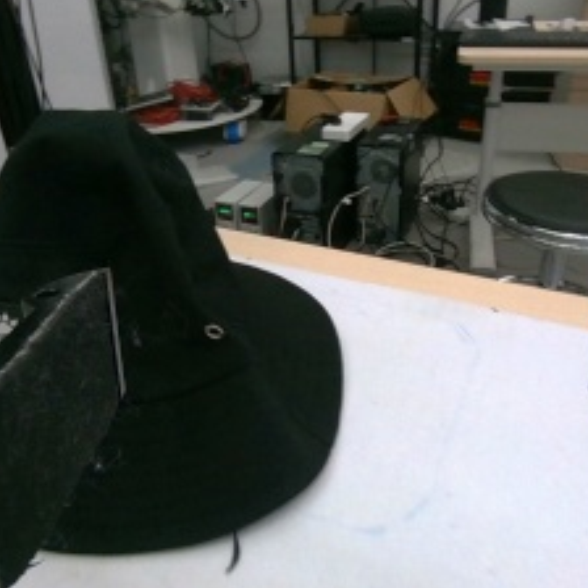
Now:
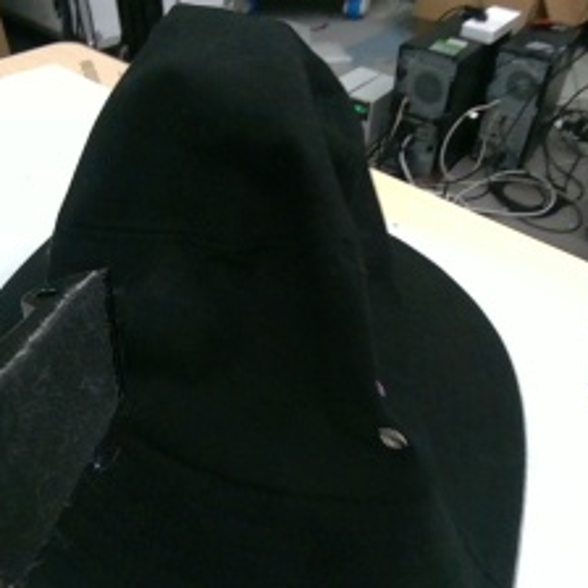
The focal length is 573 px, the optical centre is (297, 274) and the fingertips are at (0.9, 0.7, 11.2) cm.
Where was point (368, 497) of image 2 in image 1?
[212, 384]
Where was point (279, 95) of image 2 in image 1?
[112, 142]
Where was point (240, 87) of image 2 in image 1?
[87, 141]
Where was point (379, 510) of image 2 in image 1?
[220, 390]
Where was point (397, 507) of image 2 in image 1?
[231, 385]
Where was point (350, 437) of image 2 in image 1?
[192, 346]
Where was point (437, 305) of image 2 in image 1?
[273, 294]
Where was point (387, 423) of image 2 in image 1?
[208, 322]
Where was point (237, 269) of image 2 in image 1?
[106, 259]
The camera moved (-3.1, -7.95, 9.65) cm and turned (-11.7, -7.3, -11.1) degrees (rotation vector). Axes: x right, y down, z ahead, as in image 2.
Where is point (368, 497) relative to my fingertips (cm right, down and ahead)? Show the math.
Same point in image 1: (212, 384)
Lens distortion: small
With the camera's turn undone = (212, 384) rotated by (11.7, 7.3, 11.1) degrees = (278, 255)
Shift in y = 255 - 497 = -242 px
Pixels from centre = 255 - 274 = -19 px
Depth = (focal length · move down - pixels from centre · move ahead) / shift = (573 · (-7.95) - (-19) · 9.65) / (-242) = (-4555.35 - (-183.35)) / (-242) = -4372 / (-242) = 18.1 cm
Right of the camera = (x - centre x) · depth / focal length = (368 - 297) · 18.1 / 573 = 2.2 cm
Down from the camera = (y - centre y) · depth / focal length = (497 - 274) · 18.1 / 573 = 7.0 cm
From the fingertips = (right, down, depth) - fingertips = (2.2, 7.0, 18.1) - (0.9, 0.7, 11.2) = (1.3, 6.3, 6.9) cm
Between the fingers? no
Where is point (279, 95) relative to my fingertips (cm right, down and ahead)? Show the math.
Same point in image 1: (112, 142)
Lens distortion: small
With the camera's turn undone = (112, 142) rotated by (11.7, 7.3, 11.1) degrees = (220, -11)
Shift in y = -11 - 95 = -106 px
Pixels from centre = -11 - 274 = -285 px
Depth = (focal length · move down - pixels from centre · move ahead) / shift = (573 · (-7.95) - (-285) · 9.65) / (-106) = (-4555.35 - (-2750.25)) / (-106) = -1805.1 / (-106) = 17.0 cm
Right of the camera = (x - centre x) · depth / focal length = (279 - 297) · 17.0 / 573 = -0.5 cm
Down from the camera = (y - centre y) · depth / focal length = (95 - 274) · 17.0 / 573 = -5.3 cm
From the fingertips = (right, down, depth) - fingertips = (-0.5, -5.3, 17.0) - (0.9, 0.7, 11.2) = (-1.4, -6.0, 5.8) cm
Between the fingers? no
